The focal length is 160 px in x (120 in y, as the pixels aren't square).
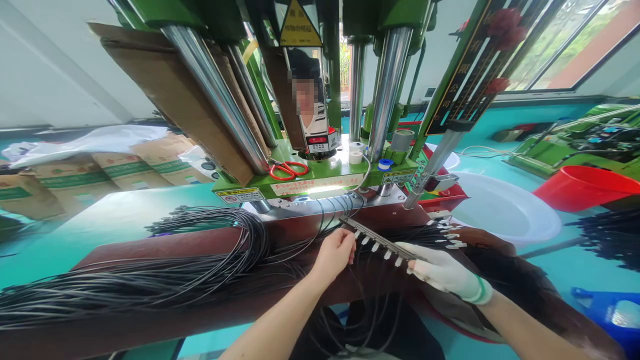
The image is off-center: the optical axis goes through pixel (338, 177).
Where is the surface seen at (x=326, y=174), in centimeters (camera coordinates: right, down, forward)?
(-3.4, -1.1, 45.6)

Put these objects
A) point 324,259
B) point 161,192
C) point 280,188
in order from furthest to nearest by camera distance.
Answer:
point 161,192 → point 280,188 → point 324,259

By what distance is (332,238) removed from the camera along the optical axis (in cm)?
27.7

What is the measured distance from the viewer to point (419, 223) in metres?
0.39

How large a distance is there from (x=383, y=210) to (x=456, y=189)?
0.32 metres

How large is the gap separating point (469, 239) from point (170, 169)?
7.090 ft

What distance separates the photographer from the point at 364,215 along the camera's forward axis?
410 mm

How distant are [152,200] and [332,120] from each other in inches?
30.59

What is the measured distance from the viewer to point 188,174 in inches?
54.59

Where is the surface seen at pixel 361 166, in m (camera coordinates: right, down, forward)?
(0.057, -0.036, 0.379)

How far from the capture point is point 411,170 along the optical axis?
36.9cm

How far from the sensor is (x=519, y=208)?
884 millimetres

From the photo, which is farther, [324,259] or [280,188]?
[280,188]

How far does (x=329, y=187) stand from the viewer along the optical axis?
0.36m

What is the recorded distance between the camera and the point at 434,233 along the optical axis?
360mm

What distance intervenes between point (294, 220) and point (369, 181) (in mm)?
244

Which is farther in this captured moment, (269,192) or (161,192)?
(161,192)

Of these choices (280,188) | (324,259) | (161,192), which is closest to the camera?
(324,259)

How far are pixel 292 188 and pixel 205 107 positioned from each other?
22.3 centimetres

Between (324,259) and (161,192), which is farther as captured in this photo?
(161,192)

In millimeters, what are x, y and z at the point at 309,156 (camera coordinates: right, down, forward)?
(-77, -75, 428)

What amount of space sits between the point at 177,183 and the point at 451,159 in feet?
7.66

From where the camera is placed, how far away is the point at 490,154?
2.10 m
